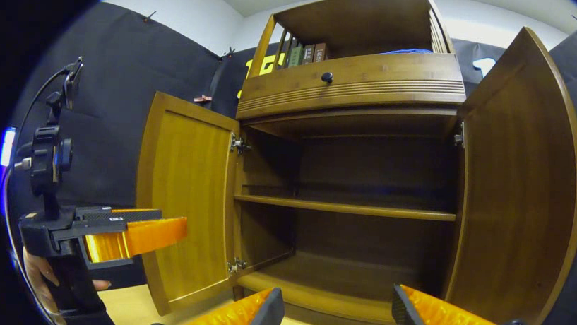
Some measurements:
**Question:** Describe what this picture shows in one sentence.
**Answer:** A wide-angle view of a brown wooden cabinet with both doors open and empty shelves inside, with a drawer and some books above, and black and orange grippers in the foreground.

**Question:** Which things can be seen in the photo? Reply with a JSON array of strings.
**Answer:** ["wooden cabinet", "open cabinet doors", "shelf", "drawer with a dark knob", "books", "black and orange grippers", "hand", "black wall covering"]

**Question:** Compute the depth of pixel (490, 280) in camera coordinates. Answer in centimeters.
**Answer:** about 14.0 centimeters

**Question:** Depth check: which is nearer the camera, pixel (472, 169) or pixel (328, 319)?
**Answer:** pixel (472, 169)

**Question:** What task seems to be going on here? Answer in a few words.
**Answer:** Opening or closing a cabinet

**Question:** Give me the depth of the wooden shoe cabinet at (352, 83). Answer in centimeters.
**Answer:** about 44.7 centimeters

